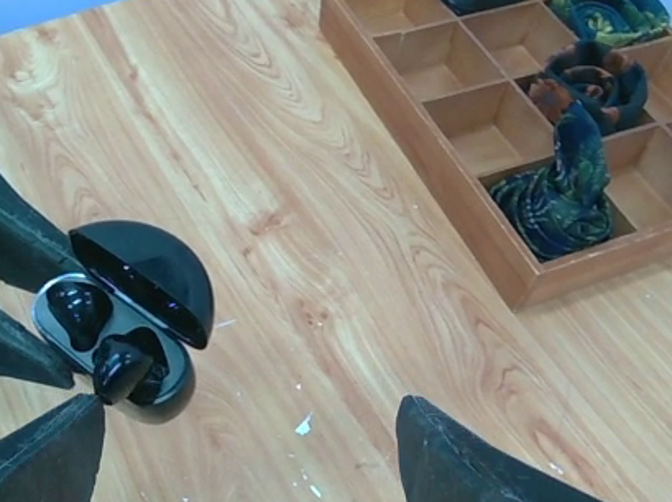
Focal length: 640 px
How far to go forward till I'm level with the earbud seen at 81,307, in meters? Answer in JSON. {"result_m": 0.026}
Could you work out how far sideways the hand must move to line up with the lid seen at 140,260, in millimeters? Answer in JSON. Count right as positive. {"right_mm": -27}
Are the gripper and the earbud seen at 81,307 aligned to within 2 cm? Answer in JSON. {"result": false}
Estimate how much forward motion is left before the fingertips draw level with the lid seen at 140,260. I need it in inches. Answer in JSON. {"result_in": 1.2}
